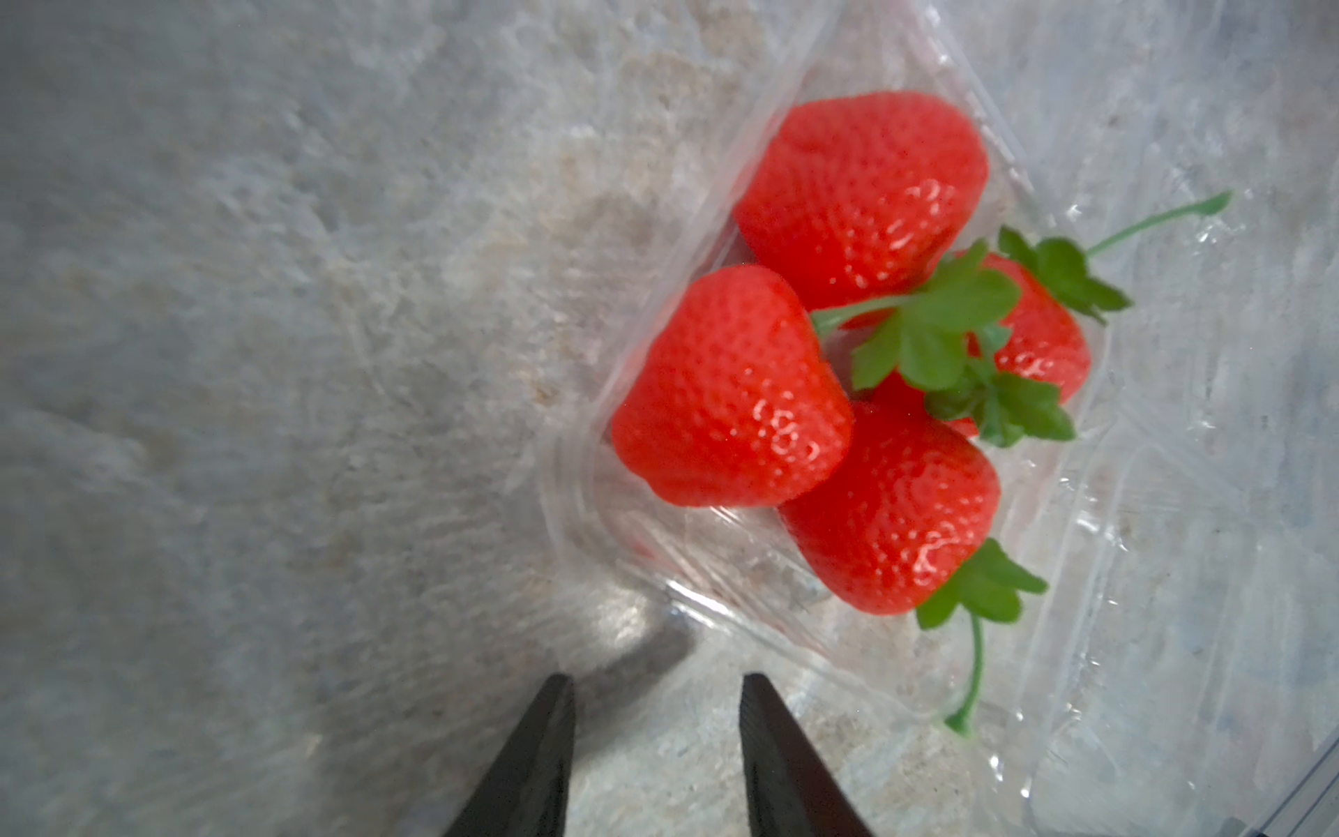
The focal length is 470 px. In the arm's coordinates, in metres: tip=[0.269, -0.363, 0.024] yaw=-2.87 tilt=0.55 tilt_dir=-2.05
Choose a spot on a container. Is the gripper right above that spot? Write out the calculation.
Container: pixel (1146, 716)
Spot straight below the gripper: (642, 666)
Error right in the image ≈ 0.227 m
Error up in the image ≈ -0.073 m
Image right, in the arm's axes = (cos(yaw), sin(yaw)) = (cos(-2.87), sin(-2.87)) = (-0.963, -0.268)
Image up, in the arm's axes = (-sin(yaw), cos(yaw)) = (0.268, -0.963)
Move = error right * image right + error up * image up = 0.227 * (-0.963, -0.268) + (-0.073) * (0.268, -0.963) = (-0.238, 0.009) m
Target = tip + move = (0.269, -0.363) + (-0.238, 0.009) = (0.031, -0.354) m
Length of the move = sqrt((-0.238)^2 + 0.009^2) = 0.238 m
Lined up (within 0.02 m)? 0.238 >= 0.02, so no
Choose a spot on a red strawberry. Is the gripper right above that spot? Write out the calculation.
Red strawberry: pixel (732, 420)
Spot straight below the gripper: (642, 666)
Error right in the image ≈ 0.003 m
Error up in the image ≈ 0.053 m
Image right, in the arm's axes = (cos(yaw), sin(yaw)) = (cos(-2.87), sin(-2.87)) = (-0.963, -0.268)
Image up, in the arm's axes = (-sin(yaw), cos(yaw)) = (0.268, -0.963)
Move = error right * image right + error up * image up = 0.003 * (-0.963, -0.268) + 0.053 * (0.268, -0.963) = (0.011, -0.052) m
Target = tip + move = (0.269, -0.363) + (0.011, -0.052) = (0.280, -0.415) m
Length of the move = sqrt(0.011^2 + (-0.052)^2) = 0.053 m
Lined up (within 0.02 m)? 0.053 >= 0.02, so no
